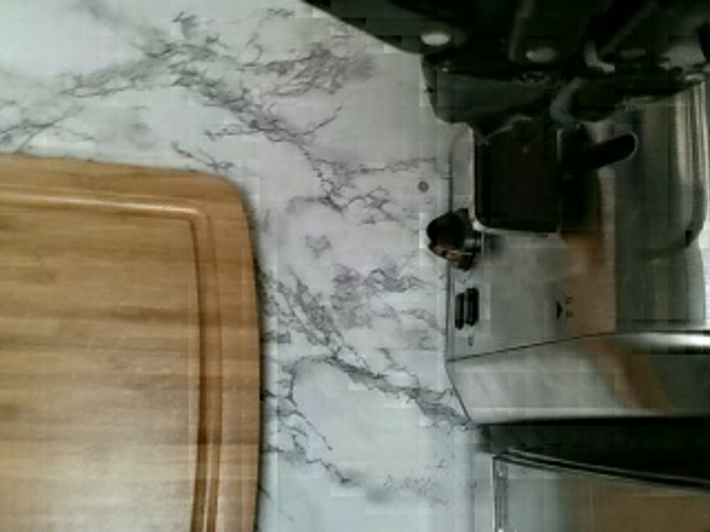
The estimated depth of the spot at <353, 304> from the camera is 344 millimeters.
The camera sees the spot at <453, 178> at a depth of 345 millimeters.
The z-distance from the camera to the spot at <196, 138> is 348 millimeters.
